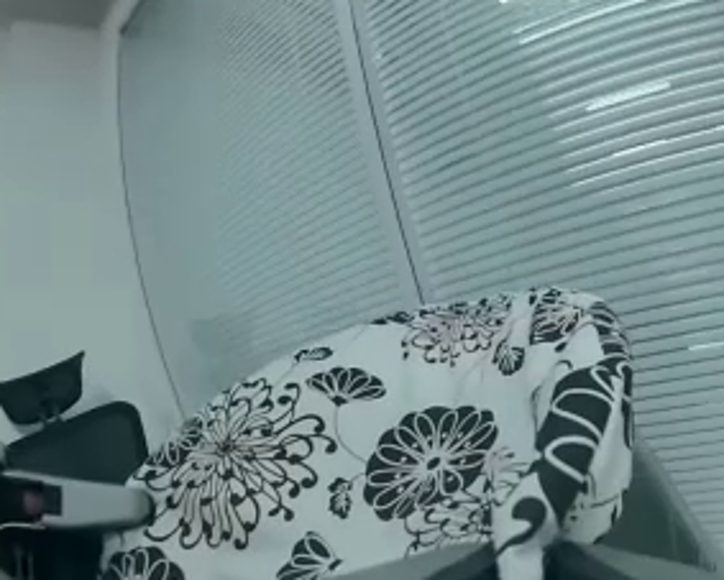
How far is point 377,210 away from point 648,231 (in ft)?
1.315

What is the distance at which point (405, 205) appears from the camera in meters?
0.602

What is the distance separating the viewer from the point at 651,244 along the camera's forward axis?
0.394 m

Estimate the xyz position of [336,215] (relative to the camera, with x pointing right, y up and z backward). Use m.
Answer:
(-0.044, 0.121, -0.682)

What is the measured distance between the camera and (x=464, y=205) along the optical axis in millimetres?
541

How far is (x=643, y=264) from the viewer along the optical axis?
0.407 meters

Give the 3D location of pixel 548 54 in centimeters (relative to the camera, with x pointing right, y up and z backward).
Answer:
(19.0, 28.9, -40.1)

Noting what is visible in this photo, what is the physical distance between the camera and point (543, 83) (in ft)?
1.377

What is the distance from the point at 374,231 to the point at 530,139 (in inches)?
11.16

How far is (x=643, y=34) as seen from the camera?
32.2cm

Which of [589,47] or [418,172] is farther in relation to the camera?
[418,172]

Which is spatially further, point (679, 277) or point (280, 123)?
point (280, 123)

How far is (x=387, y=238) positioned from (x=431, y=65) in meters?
0.262

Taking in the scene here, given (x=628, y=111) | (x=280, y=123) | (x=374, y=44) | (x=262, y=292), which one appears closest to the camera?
(x=628, y=111)

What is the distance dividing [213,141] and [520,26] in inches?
22.84

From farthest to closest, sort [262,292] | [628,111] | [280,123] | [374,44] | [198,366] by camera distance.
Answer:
[198,366], [262,292], [280,123], [374,44], [628,111]

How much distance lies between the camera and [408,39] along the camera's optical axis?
493 millimetres

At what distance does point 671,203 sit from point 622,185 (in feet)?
0.212

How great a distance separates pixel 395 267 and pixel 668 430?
19.18 inches

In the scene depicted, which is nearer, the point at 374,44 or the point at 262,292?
the point at 374,44

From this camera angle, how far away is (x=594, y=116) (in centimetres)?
39.4

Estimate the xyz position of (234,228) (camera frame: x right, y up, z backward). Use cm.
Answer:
(-26.1, 12.5, -85.6)

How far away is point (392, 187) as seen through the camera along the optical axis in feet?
1.981
